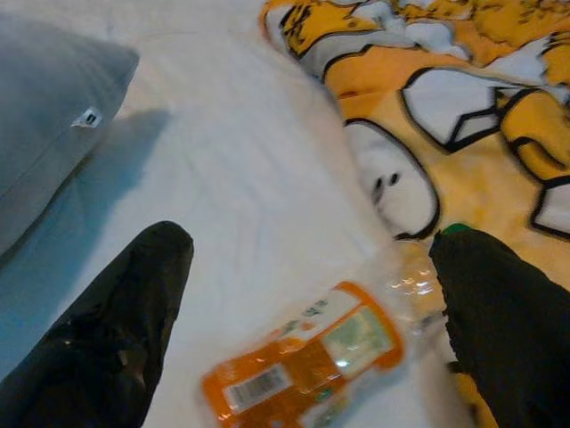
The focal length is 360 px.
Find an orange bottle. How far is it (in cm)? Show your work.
Position in the image: (308, 370)
Edges: (278, 330), (325, 401)
Span in pixels = √((325 - 278)² + (401 - 330)²) = 85 px
Actual span ≈ 3.9 cm
Depth = focal length · actual span / span in pixels = 360 · 3.9 / 85 = 16.5 cm
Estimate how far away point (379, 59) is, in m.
0.32
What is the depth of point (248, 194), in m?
0.31
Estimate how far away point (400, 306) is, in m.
0.20
